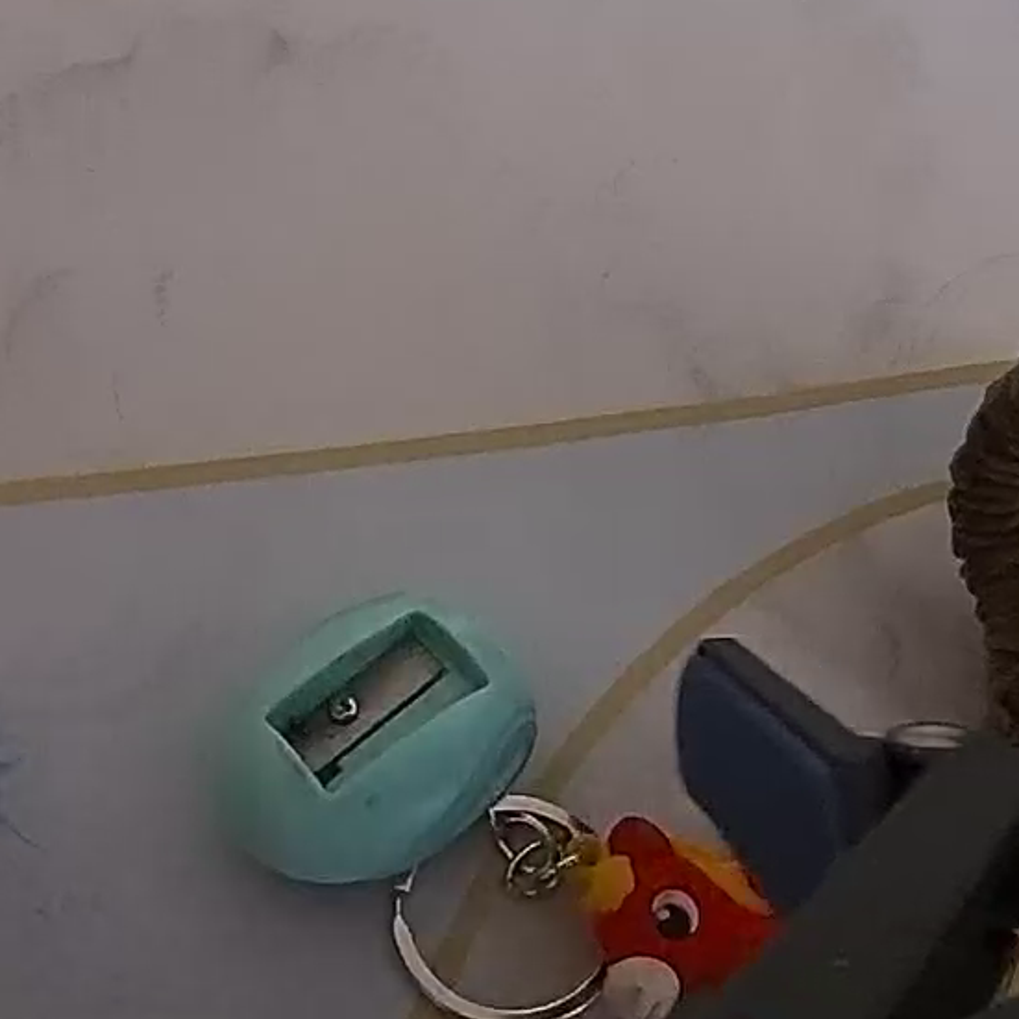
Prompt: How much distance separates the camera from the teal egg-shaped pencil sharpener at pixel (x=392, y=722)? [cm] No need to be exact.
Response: 15

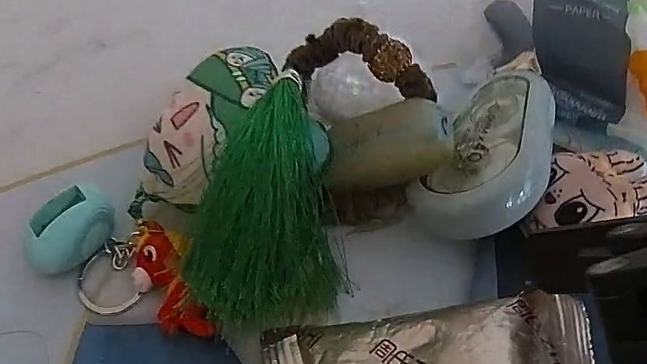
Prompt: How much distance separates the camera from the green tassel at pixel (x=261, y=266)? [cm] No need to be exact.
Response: 17

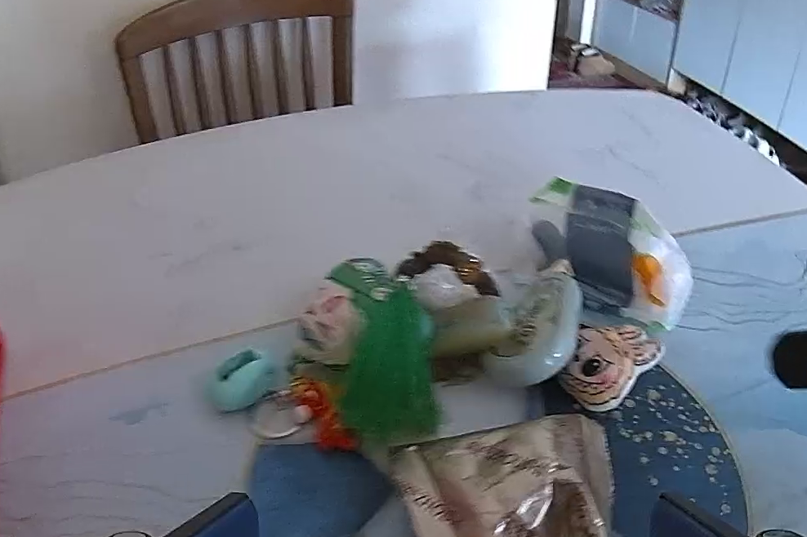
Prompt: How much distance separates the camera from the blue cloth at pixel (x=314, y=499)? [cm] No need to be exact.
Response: 27

